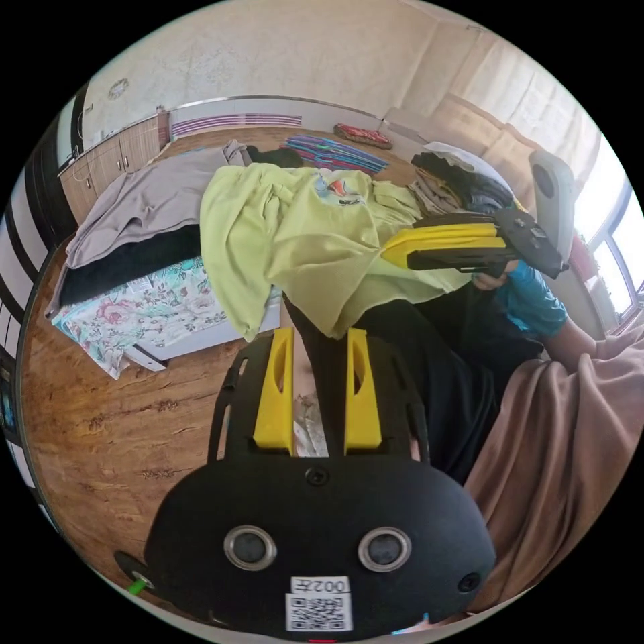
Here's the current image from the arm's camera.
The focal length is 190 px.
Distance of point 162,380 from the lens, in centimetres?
About 59 centimetres.

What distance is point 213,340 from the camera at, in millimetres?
About 601 millimetres.

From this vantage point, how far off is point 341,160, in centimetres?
About 59 centimetres.

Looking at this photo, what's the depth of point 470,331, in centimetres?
About 23 centimetres.

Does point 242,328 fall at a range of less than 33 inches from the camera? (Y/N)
Y.

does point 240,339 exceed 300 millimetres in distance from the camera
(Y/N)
Y.

